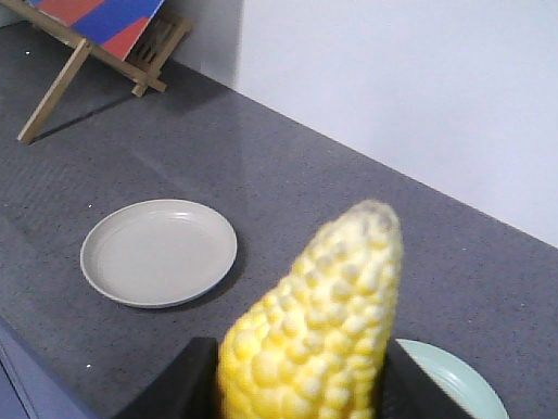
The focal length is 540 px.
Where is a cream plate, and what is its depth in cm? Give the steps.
Pixel: (156, 254)
Opposite edges: (80, 254), (235, 254)
Size in pixels = 235 - 80 = 155 px
Physical size ≈ 19.9 cm
Distance = focal length × physical size / size in pixels = 540 × 19.9 / 155 = 69.3 cm
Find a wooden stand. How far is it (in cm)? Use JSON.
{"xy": [166, 29], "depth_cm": 107.2}
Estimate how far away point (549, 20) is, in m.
0.668
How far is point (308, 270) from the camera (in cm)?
10.5
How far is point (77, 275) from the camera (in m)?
0.710
